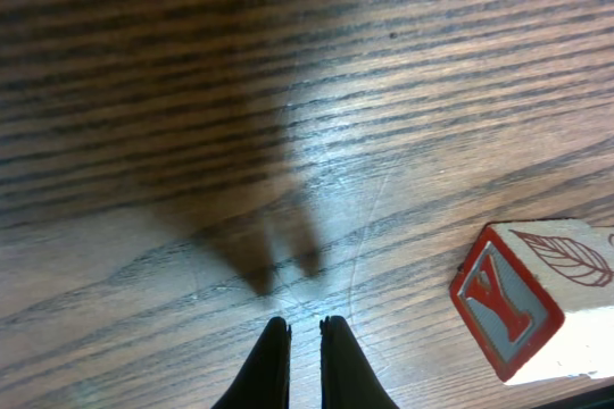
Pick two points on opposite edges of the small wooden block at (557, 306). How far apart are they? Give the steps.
Physical size: about 3.9 cm
Opposite edges: (553, 220), (561, 375)
Size in pixels = sqrt((561 - 553)^2 + (375 - 220)^2) = 155 px
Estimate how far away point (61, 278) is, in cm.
8.0
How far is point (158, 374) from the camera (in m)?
0.113
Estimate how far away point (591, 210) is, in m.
0.102
